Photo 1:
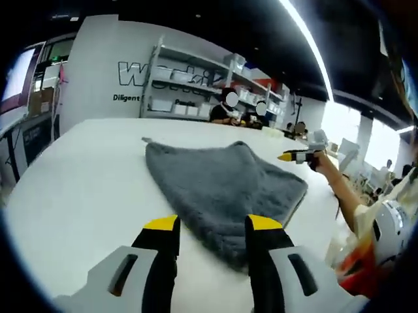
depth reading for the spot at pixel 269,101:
3.6 m.
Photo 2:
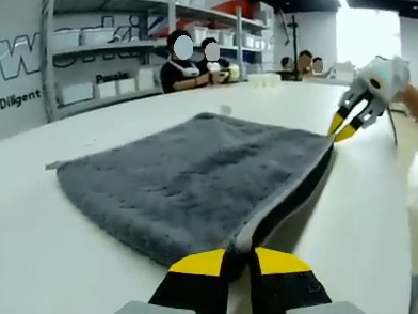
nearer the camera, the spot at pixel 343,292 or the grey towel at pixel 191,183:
The spot at pixel 343,292.
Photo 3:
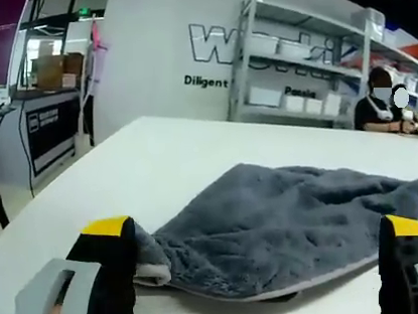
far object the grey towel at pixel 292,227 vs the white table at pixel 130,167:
The white table.
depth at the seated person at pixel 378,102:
1.3 m.
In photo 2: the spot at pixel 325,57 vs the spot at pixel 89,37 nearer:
The spot at pixel 89,37.
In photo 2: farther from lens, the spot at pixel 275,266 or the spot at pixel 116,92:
The spot at pixel 116,92.
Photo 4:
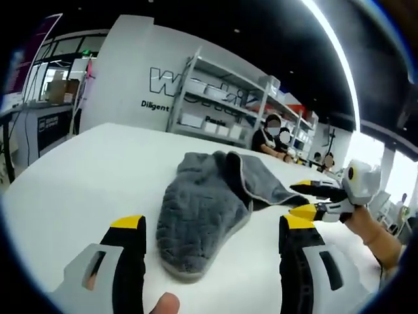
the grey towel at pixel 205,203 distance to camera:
0.2 m.
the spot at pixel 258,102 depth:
3.1 m.
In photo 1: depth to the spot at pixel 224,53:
2.8 m.
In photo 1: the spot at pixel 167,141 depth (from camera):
0.5 m.
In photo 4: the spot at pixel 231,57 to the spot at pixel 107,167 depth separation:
2.2 m.
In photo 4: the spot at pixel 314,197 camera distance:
0.4 m.
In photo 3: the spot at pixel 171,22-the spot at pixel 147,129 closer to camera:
The spot at pixel 147,129.
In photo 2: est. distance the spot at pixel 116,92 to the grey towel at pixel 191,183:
2.5 m.
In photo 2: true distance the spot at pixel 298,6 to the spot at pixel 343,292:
6.5 m.
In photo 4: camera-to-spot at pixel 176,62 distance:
2.1 m.
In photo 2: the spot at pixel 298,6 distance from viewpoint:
4.7 m.
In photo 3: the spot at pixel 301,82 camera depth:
2.5 m.
